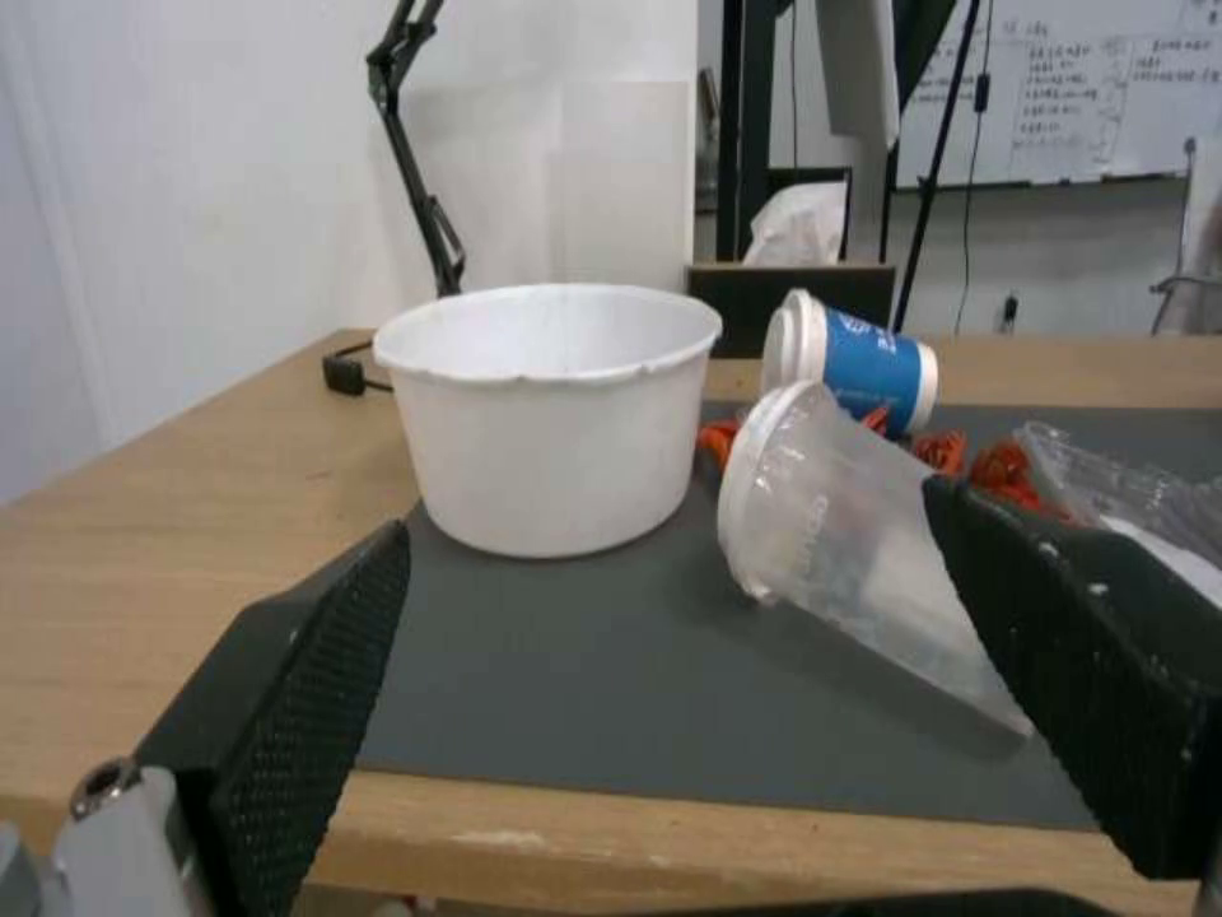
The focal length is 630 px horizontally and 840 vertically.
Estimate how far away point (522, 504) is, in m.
0.349
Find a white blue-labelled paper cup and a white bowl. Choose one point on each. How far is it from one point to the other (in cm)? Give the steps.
White blue-labelled paper cup: pixel (850, 363), depth ≈ 46.8 cm
White bowl: pixel (549, 408), depth ≈ 32.3 cm
Gap across the image ≈ 21.6 cm
Depth gap = 46.8 - 32.3 = 14.5 cm
Total distance = √(gap across the image² + depth gap²) = √(21.6² + 14.5²) = 26.0 cm
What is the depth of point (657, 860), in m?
0.210
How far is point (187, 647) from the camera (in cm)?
31.6
